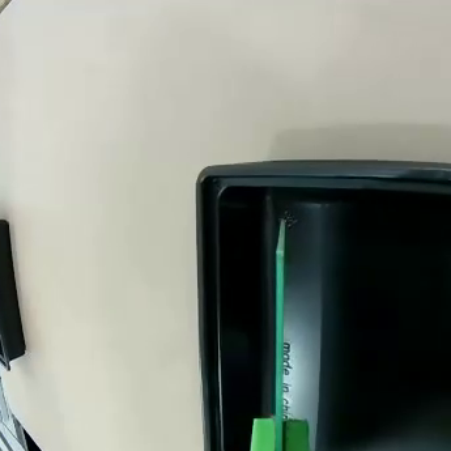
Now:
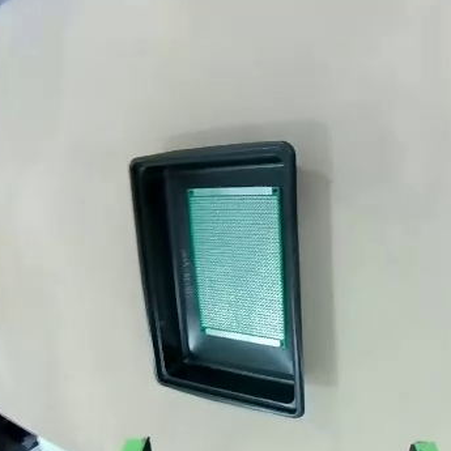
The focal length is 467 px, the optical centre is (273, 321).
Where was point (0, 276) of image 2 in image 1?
[41, 298]
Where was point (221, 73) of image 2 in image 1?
[386, 23]
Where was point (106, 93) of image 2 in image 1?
[180, 56]
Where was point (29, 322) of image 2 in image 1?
[68, 365]
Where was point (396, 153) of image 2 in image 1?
out of view
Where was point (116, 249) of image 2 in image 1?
[178, 307]
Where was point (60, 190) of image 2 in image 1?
[109, 201]
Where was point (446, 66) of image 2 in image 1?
out of view
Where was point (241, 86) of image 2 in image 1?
[427, 49]
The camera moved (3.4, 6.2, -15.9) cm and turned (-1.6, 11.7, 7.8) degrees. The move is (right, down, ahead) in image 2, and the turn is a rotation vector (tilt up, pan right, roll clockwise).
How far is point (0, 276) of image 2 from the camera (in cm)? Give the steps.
Match in image 1: (41, 298)
Lens distortion: too large to triangulate
Estimated depth ≈ 53.9 cm
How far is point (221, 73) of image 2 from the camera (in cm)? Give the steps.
Match in image 1: (386, 23)
Lens distortion: too large to triangulate
Estimated depth ≈ 30.3 cm
